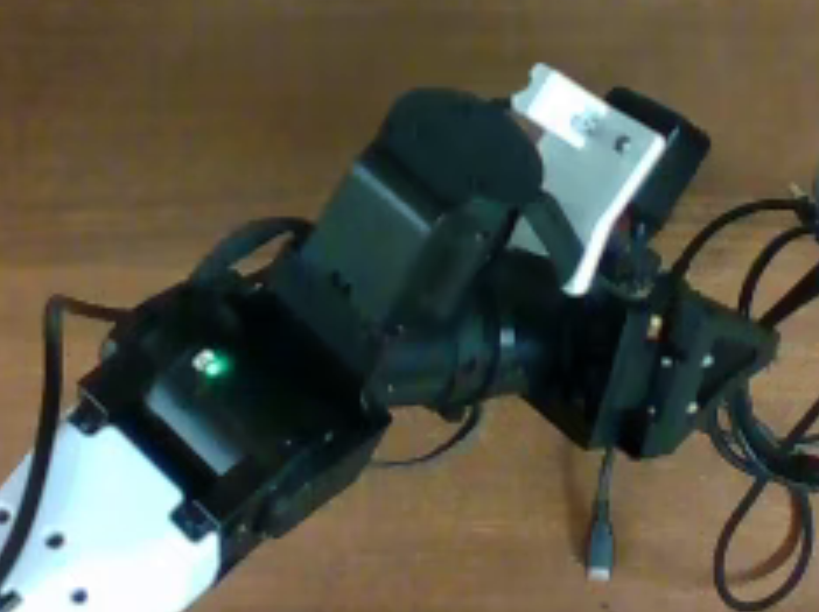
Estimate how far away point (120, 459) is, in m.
0.49
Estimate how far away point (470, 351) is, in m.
0.58
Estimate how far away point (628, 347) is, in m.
0.59
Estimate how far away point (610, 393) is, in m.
0.59
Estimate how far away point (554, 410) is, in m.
0.62
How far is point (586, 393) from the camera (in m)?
0.60
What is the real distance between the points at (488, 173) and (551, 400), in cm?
13.8
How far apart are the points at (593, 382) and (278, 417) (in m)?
0.15
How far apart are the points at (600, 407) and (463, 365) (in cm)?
5.7
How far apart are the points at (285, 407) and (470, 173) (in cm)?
9.5
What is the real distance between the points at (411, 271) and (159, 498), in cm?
10.6
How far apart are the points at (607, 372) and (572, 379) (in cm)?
2.1
